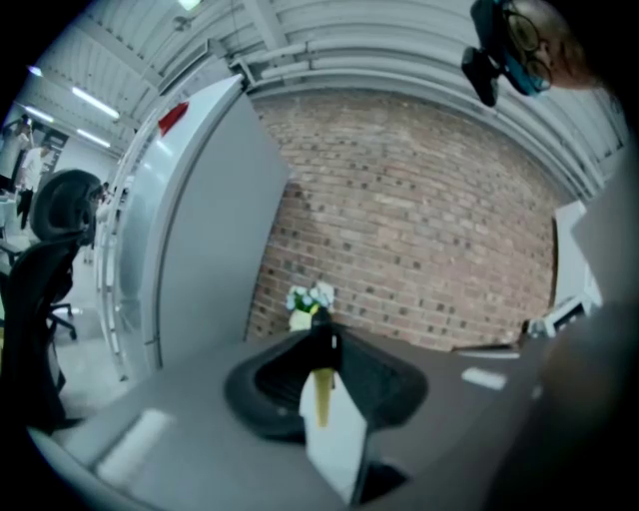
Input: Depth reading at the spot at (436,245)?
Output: 64 cm.
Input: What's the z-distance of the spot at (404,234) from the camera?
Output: 68 cm.
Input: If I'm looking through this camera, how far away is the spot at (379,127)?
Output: 75 cm.
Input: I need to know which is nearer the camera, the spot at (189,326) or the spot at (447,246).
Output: The spot at (189,326).
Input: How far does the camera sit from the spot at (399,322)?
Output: 65 cm.
